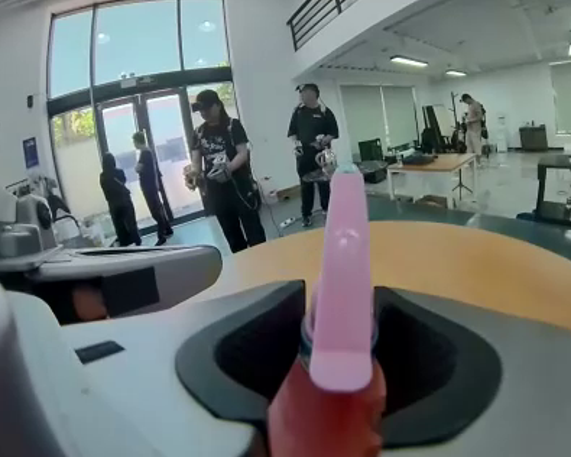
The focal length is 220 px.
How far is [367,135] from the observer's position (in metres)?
4.447

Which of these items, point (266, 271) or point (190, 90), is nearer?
point (266, 271)

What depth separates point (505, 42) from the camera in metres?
1.601

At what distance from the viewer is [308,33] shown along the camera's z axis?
2759 mm

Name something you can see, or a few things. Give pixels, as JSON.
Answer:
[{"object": "spray bottle", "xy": [318, 424]}]

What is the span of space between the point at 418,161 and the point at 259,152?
2.605 metres

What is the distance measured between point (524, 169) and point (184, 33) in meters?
6.929

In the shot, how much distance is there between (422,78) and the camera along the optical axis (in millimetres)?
4259

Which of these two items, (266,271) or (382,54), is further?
(382,54)

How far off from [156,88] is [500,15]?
523.5cm

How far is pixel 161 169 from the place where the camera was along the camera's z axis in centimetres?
344.9

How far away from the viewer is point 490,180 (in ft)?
8.766

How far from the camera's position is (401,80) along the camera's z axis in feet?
14.095

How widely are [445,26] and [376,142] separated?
2570 millimetres

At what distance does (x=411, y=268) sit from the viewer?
0.369 meters

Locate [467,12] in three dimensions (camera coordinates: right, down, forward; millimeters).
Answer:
(2069, -2558, 1167)

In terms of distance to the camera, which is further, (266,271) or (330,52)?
(330,52)

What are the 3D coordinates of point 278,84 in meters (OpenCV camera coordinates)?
(-0.247, -2.538, 3.419)
